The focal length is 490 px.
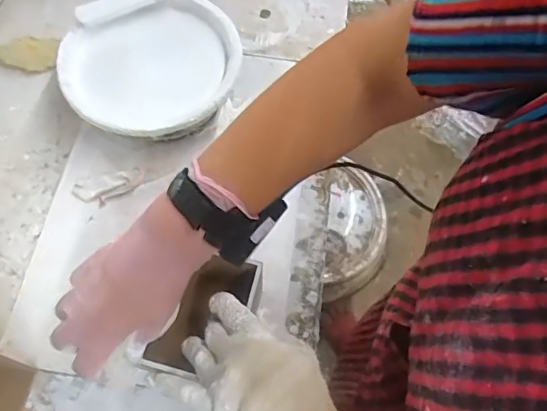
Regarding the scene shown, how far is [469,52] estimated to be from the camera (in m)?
0.251

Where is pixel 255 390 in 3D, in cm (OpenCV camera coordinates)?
(-1.4, 13.7, 37.7)

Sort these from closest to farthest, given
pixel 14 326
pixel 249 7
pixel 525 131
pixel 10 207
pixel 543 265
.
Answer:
pixel 543 265 → pixel 525 131 → pixel 14 326 → pixel 10 207 → pixel 249 7

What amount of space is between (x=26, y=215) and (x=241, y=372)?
374mm

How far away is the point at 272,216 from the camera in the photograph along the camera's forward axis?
416 mm

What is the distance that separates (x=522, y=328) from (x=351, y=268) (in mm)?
773

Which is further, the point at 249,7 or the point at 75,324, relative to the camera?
the point at 249,7

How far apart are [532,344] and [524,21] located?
0.484ft

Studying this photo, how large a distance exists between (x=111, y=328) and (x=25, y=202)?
315 mm

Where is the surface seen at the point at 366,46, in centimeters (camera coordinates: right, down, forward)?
(6.0, -10.2, 31.3)

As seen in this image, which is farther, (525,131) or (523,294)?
(525,131)

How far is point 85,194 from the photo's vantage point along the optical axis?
23.42 inches

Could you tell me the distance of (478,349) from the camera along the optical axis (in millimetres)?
248

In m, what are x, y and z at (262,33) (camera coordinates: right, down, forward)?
(-0.017, -0.261, 0.730)

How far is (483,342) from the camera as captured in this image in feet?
0.805

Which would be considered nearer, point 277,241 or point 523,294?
point 523,294

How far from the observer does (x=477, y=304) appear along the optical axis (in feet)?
0.810

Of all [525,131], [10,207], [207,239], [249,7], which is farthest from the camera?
[249,7]

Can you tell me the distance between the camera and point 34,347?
0.529 meters

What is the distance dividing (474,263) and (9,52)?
0.677 metres

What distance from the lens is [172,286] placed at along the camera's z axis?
1.256 ft

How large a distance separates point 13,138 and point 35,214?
0.400ft

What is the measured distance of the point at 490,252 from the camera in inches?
9.75
